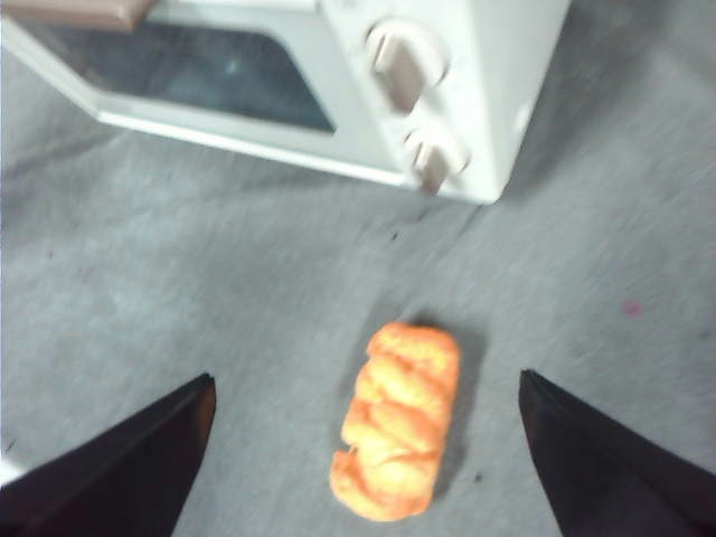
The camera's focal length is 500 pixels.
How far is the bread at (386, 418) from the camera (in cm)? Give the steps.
Actual size ~ 5.7 cm
Edges: (348, 409), (445, 434)
Size in pixels = sqrt((445 - 348)**2 + (434 - 409)**2) = 100 px
Distance from the camera = focal length * actual size / size in pixels = 500 * 5.7 / 100 = 28.5 cm
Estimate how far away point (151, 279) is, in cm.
40.8
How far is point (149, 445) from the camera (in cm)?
9.1
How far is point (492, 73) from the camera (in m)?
0.221
